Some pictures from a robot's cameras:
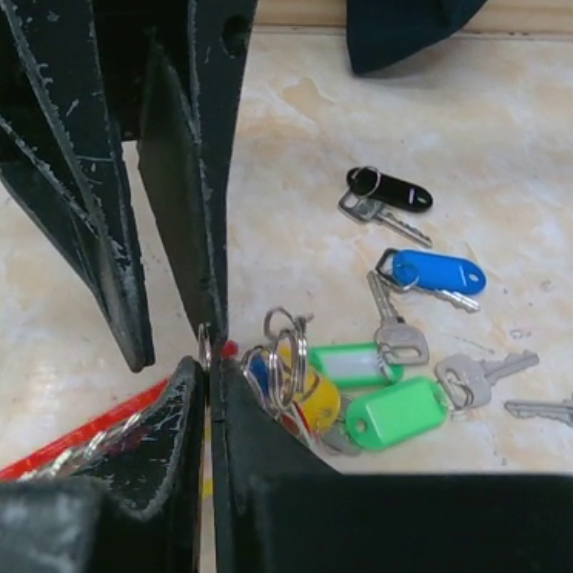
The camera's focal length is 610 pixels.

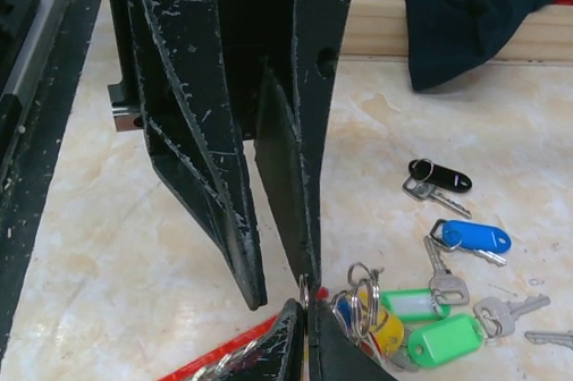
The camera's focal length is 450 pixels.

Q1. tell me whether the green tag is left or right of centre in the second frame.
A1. right

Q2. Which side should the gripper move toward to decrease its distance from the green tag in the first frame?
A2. right

